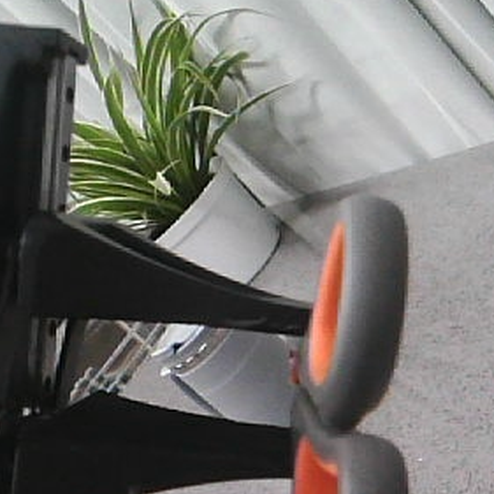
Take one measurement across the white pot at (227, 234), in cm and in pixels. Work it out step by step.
Actual size ≈ 12.3 cm
Edges: (192, 205), (262, 266)
Size in the image = √((262 - 192)² + (266 - 205)²) = 93 px
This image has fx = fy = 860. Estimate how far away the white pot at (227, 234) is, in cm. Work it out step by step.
Distance from the camera = focal length × actual size / size in the image = 860 × 12.3 / 93 = 113.7 cm
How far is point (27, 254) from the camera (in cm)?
21.8
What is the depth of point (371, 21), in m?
0.838
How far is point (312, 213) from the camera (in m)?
1.164
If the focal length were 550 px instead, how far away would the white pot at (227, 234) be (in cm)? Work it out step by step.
Distance from the camera = focal length × actual size / size in the image = 550 × 12.3 / 93 = 72.7 cm
